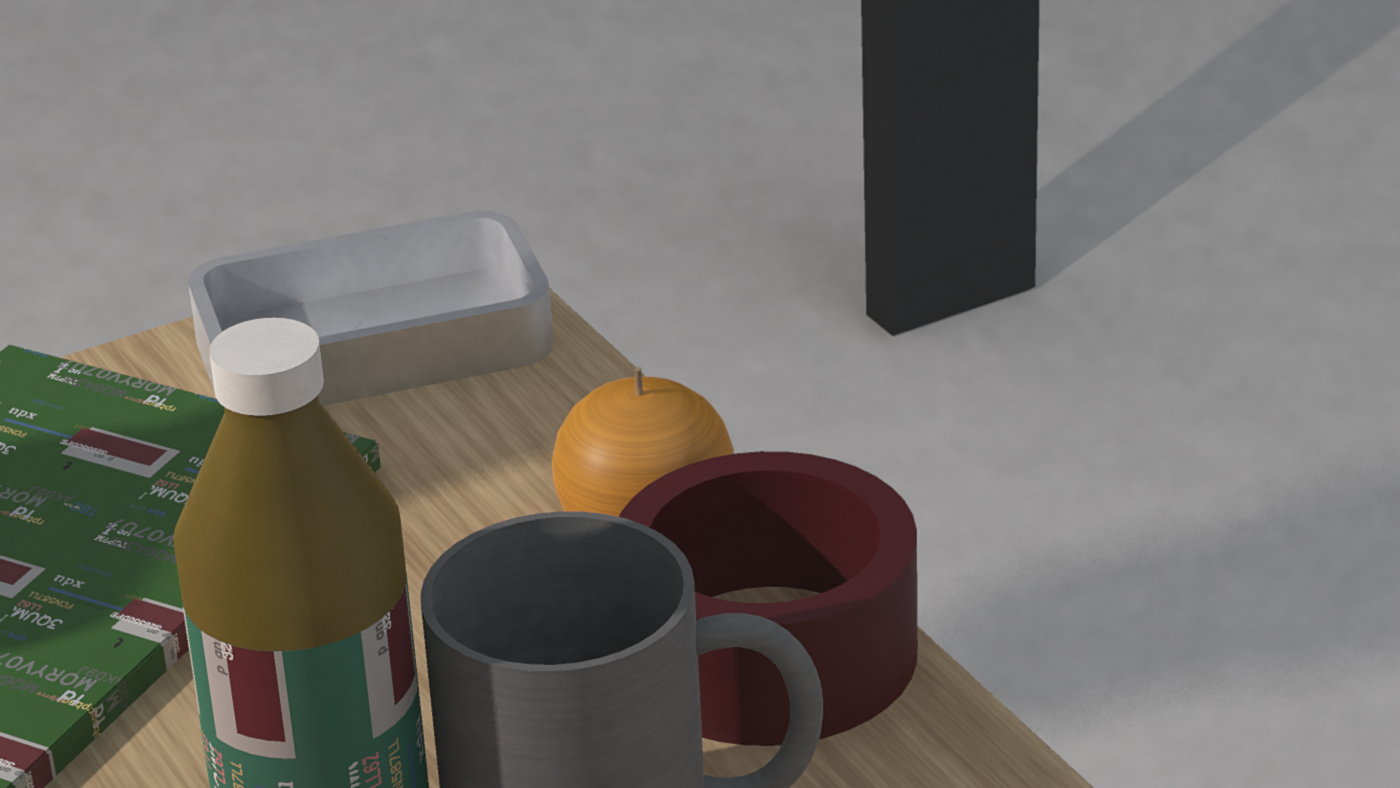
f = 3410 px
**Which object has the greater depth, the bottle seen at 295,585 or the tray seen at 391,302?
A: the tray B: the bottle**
A

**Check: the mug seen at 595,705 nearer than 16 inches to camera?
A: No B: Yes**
A

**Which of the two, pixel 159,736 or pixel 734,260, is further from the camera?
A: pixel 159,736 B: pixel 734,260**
B

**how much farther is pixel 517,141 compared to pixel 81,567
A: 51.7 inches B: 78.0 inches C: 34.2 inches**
B

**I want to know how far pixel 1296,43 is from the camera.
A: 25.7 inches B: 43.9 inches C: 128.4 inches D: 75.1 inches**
C

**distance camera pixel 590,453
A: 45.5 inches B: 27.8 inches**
A

